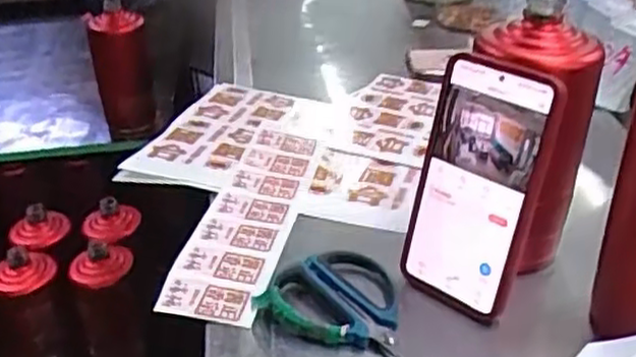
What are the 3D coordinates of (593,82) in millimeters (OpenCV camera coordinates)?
(185, -64, 509)

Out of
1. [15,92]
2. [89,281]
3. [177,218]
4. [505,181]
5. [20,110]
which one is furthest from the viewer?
[15,92]

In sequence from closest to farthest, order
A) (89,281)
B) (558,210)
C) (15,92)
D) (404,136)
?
(558,210) → (404,136) → (89,281) → (15,92)

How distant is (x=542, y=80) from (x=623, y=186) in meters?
0.084

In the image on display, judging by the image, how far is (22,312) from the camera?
100.4 cm

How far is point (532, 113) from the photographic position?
0.475 meters

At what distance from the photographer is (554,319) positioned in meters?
0.530

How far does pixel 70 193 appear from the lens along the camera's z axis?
1.127 meters

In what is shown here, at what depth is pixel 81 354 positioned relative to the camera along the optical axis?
0.989m

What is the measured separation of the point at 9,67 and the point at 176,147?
0.900 metres

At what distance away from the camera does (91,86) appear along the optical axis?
1.320m

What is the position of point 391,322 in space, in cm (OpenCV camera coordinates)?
(5.0, 9.8, 51.3)

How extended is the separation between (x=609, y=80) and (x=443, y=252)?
44.1 cm

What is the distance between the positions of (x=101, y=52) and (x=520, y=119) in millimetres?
732

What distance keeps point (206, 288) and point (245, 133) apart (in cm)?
24.6

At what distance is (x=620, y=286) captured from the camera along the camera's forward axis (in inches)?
19.14

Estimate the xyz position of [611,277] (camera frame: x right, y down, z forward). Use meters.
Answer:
(0.190, 0.064, 0.494)

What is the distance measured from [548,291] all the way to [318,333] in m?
0.186

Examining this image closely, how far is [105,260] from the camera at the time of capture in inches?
36.61

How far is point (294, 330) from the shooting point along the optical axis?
505mm

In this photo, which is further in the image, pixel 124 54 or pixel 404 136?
pixel 124 54

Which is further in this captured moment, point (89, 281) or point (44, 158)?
point (44, 158)
